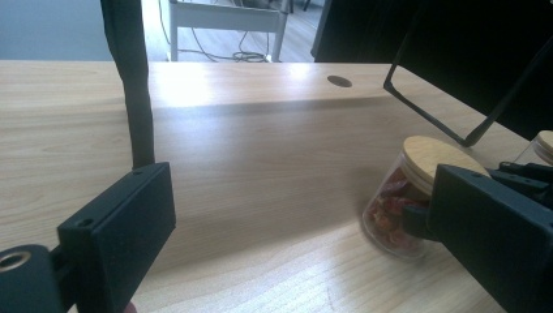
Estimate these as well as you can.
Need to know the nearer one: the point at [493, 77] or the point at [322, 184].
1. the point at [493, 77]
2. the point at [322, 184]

2

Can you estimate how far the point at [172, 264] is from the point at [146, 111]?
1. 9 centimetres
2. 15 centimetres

1

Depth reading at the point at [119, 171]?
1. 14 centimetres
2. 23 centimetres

2

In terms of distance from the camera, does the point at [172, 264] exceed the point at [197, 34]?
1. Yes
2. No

2

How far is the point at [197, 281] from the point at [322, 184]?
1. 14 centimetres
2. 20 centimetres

1

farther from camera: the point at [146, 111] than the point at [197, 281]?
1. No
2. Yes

1

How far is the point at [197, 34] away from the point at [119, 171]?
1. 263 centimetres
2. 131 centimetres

1

